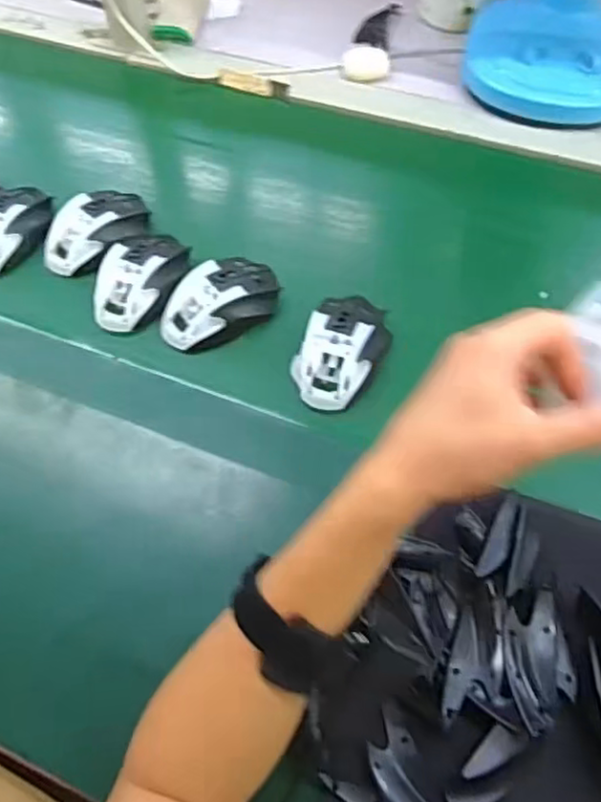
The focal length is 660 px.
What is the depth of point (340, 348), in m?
0.545
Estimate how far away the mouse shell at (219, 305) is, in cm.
60.0
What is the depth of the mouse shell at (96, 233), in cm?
65.8
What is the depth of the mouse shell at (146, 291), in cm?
61.8
